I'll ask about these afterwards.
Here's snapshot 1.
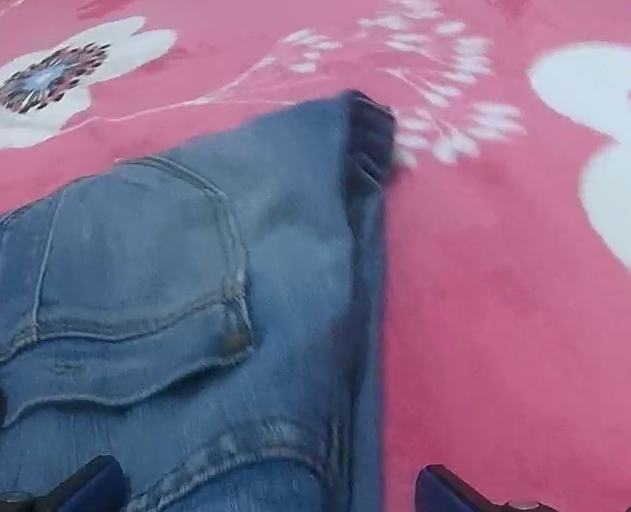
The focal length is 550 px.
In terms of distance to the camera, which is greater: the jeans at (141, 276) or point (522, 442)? The jeans at (141, 276)
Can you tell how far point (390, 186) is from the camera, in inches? Approximately 10.1 in
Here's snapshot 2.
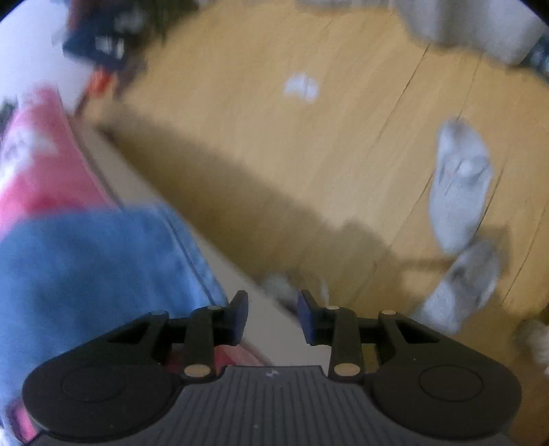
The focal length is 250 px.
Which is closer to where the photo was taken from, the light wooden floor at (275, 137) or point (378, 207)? Point (378, 207)
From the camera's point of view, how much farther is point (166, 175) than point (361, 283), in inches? Approximately 10.1 in
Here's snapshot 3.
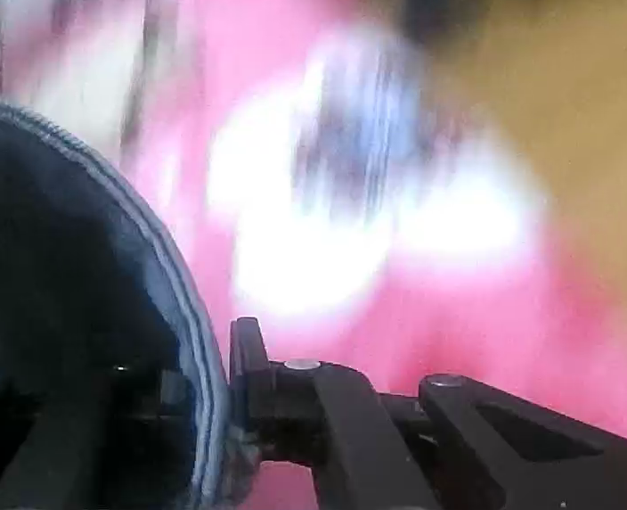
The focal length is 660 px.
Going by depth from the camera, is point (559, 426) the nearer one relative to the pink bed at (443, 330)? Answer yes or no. Yes
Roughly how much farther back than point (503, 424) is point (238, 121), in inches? Approximately 17.2 in
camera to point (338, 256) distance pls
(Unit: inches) Approximately 15.1 in
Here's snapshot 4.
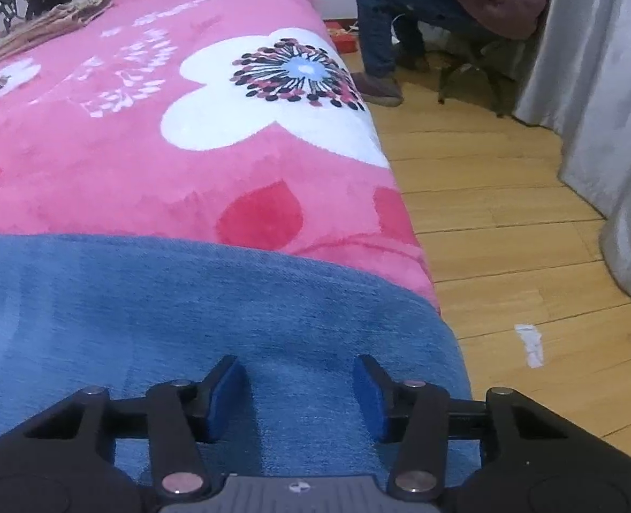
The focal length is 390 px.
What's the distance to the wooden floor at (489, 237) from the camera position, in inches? Approximately 34.3 in
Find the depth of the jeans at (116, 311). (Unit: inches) Approximately 6.9 in
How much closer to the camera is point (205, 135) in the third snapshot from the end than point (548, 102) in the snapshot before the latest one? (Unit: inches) 18.1 in
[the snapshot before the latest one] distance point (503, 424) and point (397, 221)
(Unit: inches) Approximately 11.8 in
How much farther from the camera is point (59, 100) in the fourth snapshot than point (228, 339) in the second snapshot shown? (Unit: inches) 10.1 in
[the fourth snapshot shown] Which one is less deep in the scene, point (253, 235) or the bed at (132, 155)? Point (253, 235)
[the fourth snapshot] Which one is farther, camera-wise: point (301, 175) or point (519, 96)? Point (519, 96)
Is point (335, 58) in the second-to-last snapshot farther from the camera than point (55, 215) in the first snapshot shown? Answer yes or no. Yes
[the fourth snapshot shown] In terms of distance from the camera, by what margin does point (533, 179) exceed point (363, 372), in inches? Approximately 34.8 in
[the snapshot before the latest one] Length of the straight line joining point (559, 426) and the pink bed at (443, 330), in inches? Approximately 9.6 in
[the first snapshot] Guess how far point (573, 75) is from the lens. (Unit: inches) Approximately 11.6 in
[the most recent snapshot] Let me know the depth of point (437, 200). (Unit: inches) Approximately 37.2 in
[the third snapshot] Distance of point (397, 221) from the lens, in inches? Approximately 15.1 in
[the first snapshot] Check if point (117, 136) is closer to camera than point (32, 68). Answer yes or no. Yes
